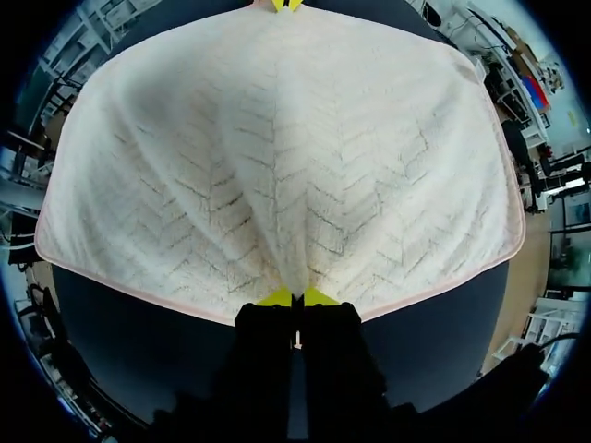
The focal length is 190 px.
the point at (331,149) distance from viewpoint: 4.9 inches.
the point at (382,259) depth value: 4.8 inches.
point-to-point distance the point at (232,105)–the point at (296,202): 3.7 inches.
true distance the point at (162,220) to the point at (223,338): 3.8 inches.
